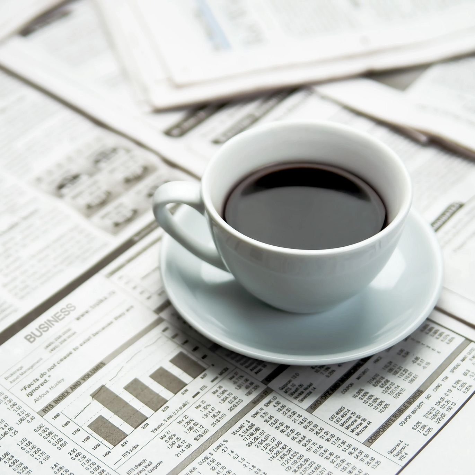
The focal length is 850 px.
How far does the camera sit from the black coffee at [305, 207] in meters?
approx. 0.436 meters
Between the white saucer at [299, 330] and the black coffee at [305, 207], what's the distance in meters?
approx. 0.063 meters
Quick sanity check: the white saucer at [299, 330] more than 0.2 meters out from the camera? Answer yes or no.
yes
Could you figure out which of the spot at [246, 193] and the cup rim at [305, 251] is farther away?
the spot at [246, 193]
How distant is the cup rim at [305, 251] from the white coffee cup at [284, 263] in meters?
approx. 0.012 meters
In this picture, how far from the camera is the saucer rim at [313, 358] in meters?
approx. 0.401 meters
